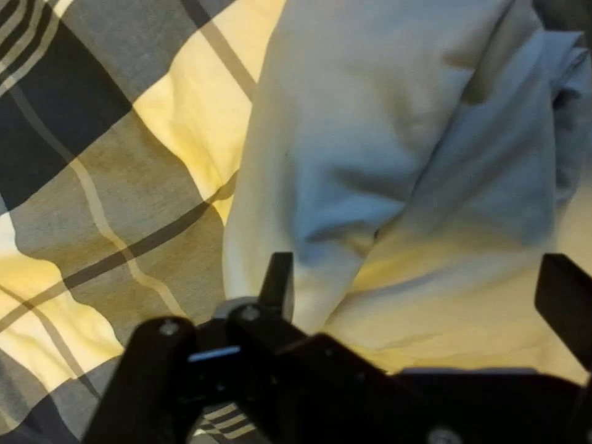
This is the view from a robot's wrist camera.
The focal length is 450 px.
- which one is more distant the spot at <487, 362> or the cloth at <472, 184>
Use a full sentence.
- Between the spot at <487, 362> and the cloth at <472, 184>, the one lying at greater depth is the spot at <487, 362>.
